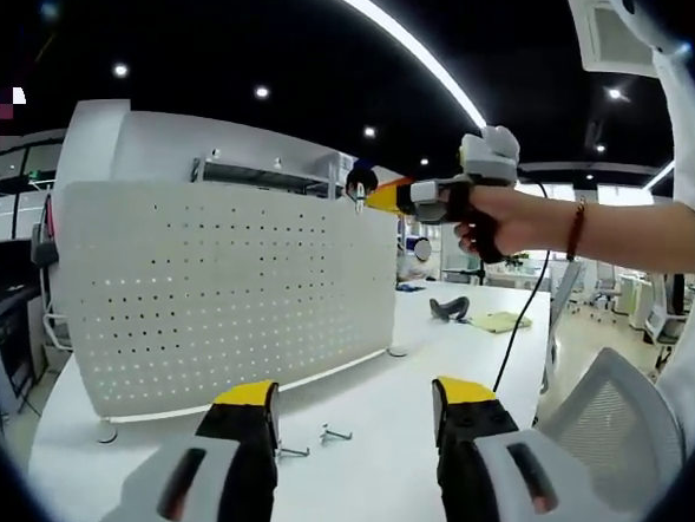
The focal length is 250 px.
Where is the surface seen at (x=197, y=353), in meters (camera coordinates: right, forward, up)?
(-0.237, 0.323, -0.145)

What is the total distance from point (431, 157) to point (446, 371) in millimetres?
4896

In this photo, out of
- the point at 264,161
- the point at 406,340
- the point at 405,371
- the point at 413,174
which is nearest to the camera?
the point at 405,371

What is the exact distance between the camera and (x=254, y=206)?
382mm

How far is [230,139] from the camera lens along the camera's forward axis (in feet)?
8.294

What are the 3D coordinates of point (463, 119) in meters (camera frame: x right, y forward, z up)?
(1.743, 3.057, 2.152)

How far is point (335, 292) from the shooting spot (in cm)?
51.4

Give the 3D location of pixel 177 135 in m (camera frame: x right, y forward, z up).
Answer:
(-1.896, 2.043, 1.408)

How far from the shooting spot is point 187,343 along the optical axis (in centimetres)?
31.2

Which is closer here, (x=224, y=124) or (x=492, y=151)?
(x=492, y=151)

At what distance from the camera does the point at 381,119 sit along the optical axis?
10.879 feet

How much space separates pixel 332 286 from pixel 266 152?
9.728ft

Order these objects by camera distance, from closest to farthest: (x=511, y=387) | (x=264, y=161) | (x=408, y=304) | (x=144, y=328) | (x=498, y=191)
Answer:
(x=498, y=191)
(x=144, y=328)
(x=511, y=387)
(x=408, y=304)
(x=264, y=161)

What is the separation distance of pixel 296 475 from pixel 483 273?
86.82 inches

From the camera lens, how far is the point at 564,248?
17.6cm

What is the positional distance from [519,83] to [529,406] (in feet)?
10.798

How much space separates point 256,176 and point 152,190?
2442mm

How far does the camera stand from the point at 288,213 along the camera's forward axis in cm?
42.7

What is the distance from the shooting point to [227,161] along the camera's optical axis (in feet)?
6.462

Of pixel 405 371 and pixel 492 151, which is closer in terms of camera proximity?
pixel 492 151

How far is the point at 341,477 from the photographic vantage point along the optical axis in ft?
0.725

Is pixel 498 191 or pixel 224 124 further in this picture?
pixel 224 124

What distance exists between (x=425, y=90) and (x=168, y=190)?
325.6cm
